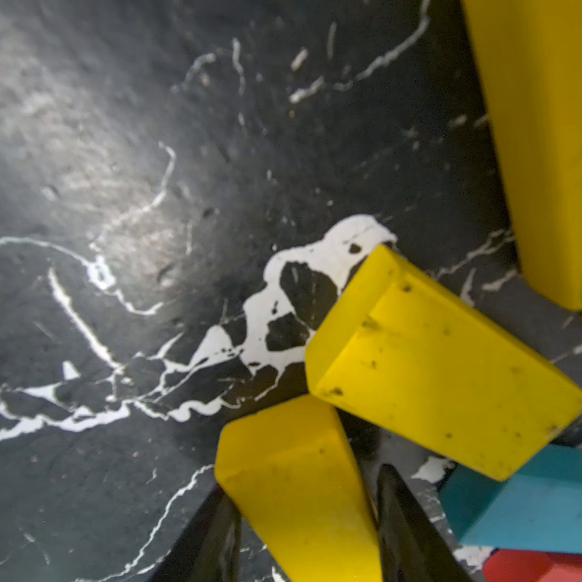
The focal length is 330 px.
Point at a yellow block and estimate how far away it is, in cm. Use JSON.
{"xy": [287, 451], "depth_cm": 7.2}
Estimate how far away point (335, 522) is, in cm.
8.1
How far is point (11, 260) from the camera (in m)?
0.062
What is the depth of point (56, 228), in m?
0.061
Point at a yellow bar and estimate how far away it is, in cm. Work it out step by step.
Location: (440, 363)
Edges: (403, 436), (487, 318)
Span in pixels = √((487 - 403)² + (436 - 318)²) = 145 px
Physical span ≈ 3.0 cm
Distance = focal length × physical span / span in pixels = 330 × 3.0 / 145 = 6.8 cm
